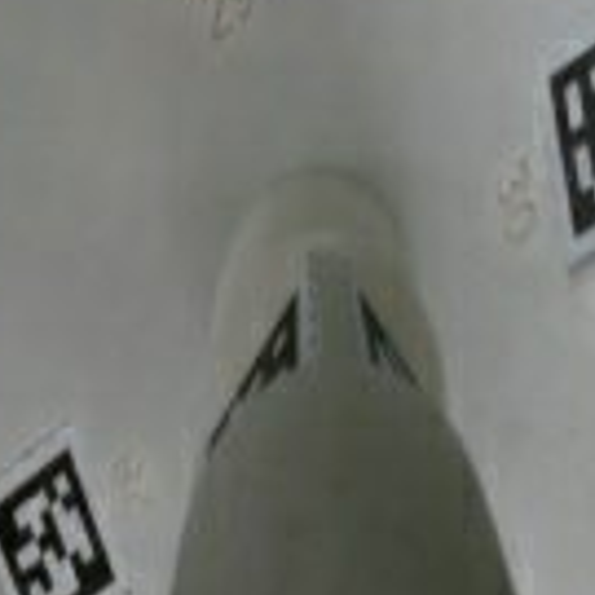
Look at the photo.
[INFO] lens-to-pixel x=341, y=196 distance: 13 centimetres.
[INFO] pixel x=240, y=55 to pixel x=407, y=191 straight line: 4 centimetres.
[INFO] Euclidean pixel x=561, y=561–pixel x=500, y=271: 4 centimetres.
